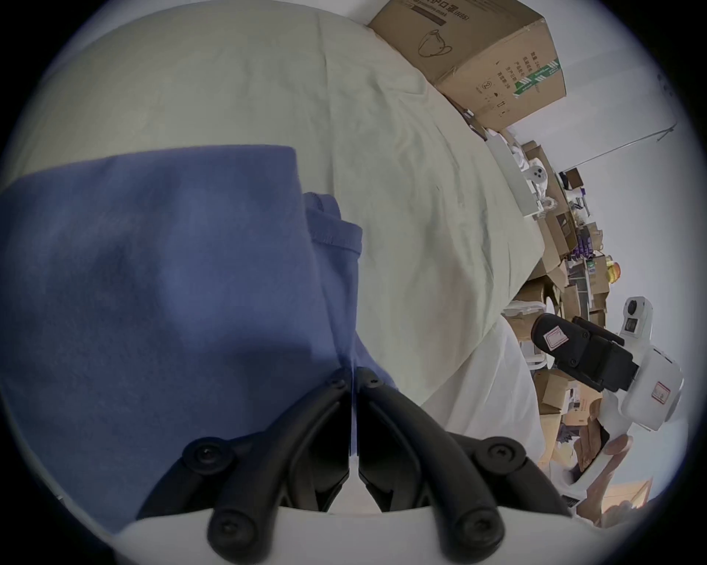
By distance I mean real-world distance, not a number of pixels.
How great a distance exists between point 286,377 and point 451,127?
50.5 centimetres

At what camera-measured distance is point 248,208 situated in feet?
0.340

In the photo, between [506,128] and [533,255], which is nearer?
[533,255]

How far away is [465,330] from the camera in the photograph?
19.6 cm

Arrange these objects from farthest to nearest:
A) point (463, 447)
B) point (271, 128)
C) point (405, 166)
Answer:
point (405, 166)
point (271, 128)
point (463, 447)

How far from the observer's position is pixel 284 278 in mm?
107

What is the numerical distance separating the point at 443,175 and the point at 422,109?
16.9 cm

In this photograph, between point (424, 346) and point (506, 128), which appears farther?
point (506, 128)

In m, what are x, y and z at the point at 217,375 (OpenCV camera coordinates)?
(-0.070, 0.047, 0.086)

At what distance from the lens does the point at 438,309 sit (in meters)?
0.175

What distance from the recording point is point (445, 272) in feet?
0.622

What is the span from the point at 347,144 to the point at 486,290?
0.228 meters

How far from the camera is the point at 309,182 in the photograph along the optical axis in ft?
0.434

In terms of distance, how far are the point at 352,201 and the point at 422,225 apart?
76mm

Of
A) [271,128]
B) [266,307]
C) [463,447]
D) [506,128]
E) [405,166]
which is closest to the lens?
[463,447]

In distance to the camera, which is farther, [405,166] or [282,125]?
[405,166]

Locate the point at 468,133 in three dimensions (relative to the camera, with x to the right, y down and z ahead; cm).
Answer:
(29.3, -38.6, 39.4)

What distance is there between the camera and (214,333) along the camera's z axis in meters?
0.088

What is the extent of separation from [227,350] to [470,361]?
0.765 ft

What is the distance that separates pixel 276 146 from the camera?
0.117m

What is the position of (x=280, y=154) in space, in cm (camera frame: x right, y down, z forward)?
(-5.1, -9.1, 12.4)

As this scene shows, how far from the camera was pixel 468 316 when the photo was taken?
20.0 centimetres

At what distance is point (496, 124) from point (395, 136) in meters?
0.885
